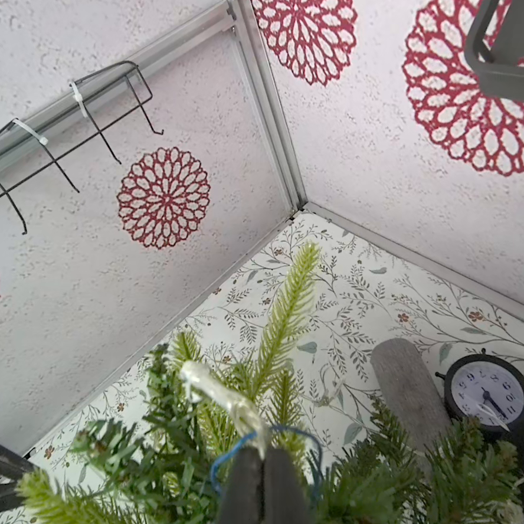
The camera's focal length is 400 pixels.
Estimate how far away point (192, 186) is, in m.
0.71
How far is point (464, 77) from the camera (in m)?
0.43
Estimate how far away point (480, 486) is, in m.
0.22
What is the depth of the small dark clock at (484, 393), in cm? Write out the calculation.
True size ≈ 9.1 cm
Opposite edges: (450, 415), (518, 372)
Apparent size = √((518 − 450)² + (415 − 372)²) = 80 px
Distance from the camera = focal length × true size / apparent size = 400 × 9.1 / 80 = 45.5 cm
